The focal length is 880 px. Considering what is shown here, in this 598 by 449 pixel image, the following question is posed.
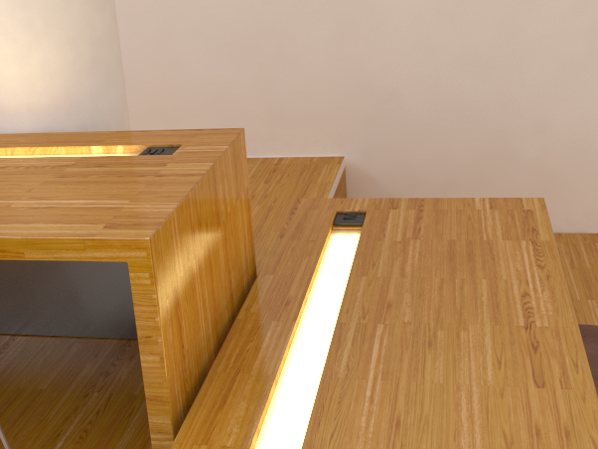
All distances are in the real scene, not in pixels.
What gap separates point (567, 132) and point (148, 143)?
231 cm

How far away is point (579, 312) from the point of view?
334 centimetres

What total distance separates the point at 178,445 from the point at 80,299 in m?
0.98

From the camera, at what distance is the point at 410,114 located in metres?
3.98

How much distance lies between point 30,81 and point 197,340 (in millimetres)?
951

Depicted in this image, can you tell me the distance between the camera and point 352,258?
2.44 metres

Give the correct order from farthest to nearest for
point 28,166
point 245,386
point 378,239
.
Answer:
1. point 378,239
2. point 28,166
3. point 245,386

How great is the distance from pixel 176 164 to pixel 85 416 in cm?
67

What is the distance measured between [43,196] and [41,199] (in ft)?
0.06

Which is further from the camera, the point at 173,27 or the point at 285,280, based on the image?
the point at 173,27

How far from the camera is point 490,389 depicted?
69.0 inches

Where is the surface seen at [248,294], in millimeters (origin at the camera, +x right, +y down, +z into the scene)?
(-126, 174, 2211)

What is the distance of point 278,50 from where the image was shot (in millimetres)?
3972

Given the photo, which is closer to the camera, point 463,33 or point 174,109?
point 463,33

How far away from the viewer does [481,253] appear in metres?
2.37

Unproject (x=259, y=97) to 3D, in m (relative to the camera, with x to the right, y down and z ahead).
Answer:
(-0.18, -0.59, 4.07)

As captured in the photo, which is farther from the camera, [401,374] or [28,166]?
[28,166]

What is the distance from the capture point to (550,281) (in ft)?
7.17

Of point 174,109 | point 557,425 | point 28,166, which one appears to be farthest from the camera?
point 174,109

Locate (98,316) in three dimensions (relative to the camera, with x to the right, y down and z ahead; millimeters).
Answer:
(-573, 263, 2504)

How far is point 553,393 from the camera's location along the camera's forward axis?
1.73 metres

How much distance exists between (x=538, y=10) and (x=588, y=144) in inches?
24.6

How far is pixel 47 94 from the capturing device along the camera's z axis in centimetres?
236
